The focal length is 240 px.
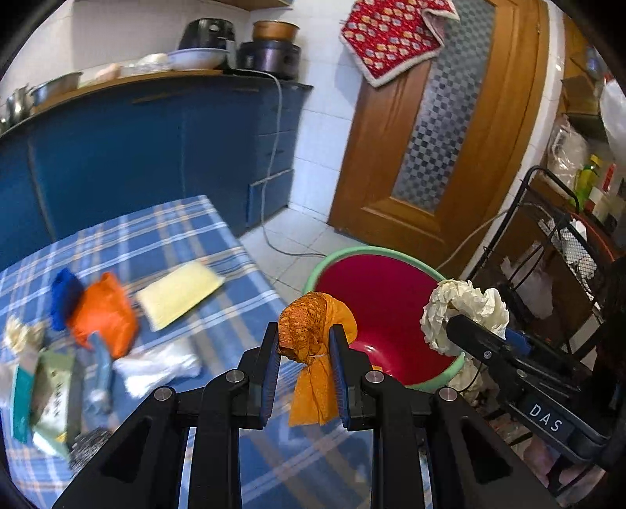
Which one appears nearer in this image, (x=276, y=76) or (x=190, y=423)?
(x=190, y=423)

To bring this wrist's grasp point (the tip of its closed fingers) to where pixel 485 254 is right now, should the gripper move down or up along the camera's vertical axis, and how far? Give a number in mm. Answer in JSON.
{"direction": "up", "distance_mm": 70}

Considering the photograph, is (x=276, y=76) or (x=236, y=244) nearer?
(x=236, y=244)

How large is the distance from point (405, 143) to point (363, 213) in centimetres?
44.4

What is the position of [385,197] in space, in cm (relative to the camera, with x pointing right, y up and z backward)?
(40.1, 36.0, -116.1)

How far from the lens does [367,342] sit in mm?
511

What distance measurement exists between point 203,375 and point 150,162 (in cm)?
65.1

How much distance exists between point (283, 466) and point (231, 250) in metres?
0.254

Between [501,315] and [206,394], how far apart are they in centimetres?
17.9

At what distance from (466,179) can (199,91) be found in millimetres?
1171

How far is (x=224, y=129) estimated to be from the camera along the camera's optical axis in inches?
29.19

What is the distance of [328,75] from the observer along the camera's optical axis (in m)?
0.948

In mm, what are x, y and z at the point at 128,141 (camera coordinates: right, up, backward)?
(-472, 331, -439)

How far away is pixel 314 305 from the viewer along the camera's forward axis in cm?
12.0

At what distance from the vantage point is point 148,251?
0.275m

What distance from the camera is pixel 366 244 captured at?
1.365 m

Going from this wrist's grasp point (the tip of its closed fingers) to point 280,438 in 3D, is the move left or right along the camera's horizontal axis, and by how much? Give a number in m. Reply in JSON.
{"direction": "left", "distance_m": 0.020}

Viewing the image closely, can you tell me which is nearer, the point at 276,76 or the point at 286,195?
the point at 276,76

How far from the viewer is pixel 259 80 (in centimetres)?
73.1

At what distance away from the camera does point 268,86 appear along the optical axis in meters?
0.795

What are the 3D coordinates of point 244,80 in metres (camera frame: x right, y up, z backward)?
(-0.232, 0.686, -0.667)

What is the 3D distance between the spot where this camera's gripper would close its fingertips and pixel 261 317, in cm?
11.6

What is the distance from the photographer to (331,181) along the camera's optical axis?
1.310 meters

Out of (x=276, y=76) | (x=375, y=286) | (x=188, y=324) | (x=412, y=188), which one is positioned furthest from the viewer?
(x=412, y=188)

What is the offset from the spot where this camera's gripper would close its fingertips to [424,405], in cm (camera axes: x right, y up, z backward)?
(4.0, -1.2, 6.5)

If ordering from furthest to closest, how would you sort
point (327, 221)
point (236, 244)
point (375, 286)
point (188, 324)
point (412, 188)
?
1. point (327, 221)
2. point (412, 188)
3. point (375, 286)
4. point (236, 244)
5. point (188, 324)
